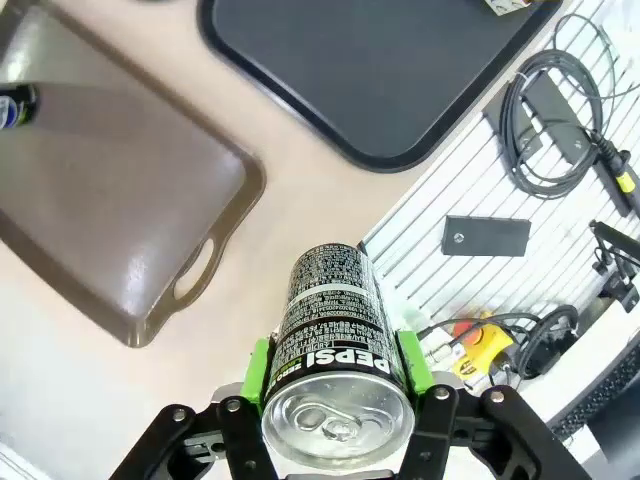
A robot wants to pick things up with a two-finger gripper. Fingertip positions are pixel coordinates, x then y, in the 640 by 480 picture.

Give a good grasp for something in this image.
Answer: [[519, 17], [544, 59]]

